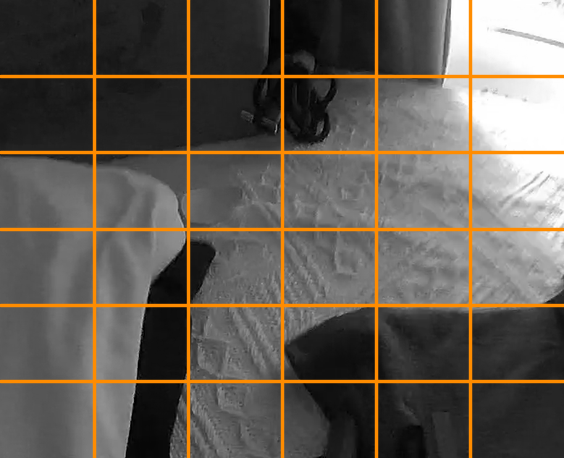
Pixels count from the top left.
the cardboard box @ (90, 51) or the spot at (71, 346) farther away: the cardboard box @ (90, 51)
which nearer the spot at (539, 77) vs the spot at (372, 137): the spot at (372, 137)
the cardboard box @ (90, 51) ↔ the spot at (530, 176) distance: 10.1 inches
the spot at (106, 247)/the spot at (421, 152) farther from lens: the spot at (421, 152)
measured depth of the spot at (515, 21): 59.0 inches
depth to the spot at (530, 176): 9.2 inches
